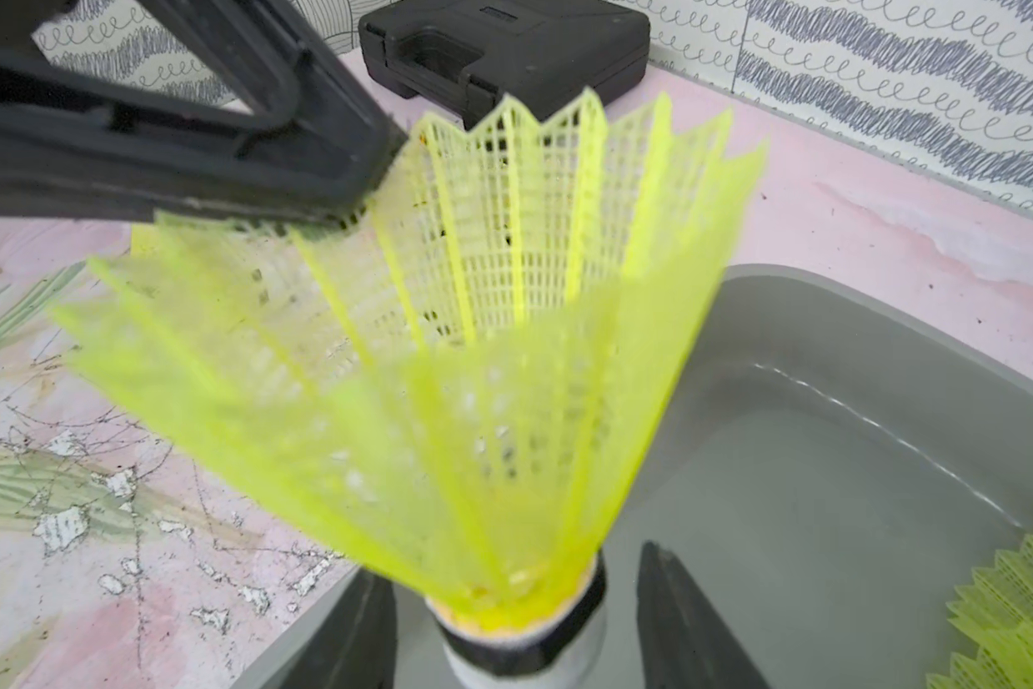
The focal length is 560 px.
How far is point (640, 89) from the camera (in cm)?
55.0
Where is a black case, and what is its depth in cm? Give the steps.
Pixel: (488, 37)
Endpoints: (364, 57), (649, 29)
Size in the image = √((649 − 364)² + (57 − 29)²) = 286 px
Physical size ≈ 27.5 cm
Distance = focal length × physical size / size in the image = 560 × 27.5 / 286 = 53.8 cm
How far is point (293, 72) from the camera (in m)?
0.079
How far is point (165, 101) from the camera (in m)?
0.069
